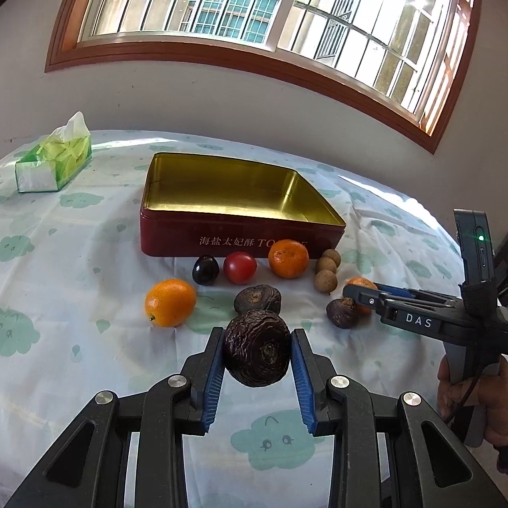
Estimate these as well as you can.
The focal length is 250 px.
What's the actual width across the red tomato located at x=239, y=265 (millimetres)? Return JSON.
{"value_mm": 29}

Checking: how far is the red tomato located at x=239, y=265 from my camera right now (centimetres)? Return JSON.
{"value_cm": 22.0}

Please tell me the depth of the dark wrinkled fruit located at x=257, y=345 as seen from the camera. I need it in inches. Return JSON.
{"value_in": 4.1}

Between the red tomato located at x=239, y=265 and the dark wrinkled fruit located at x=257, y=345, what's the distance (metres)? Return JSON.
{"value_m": 0.123}

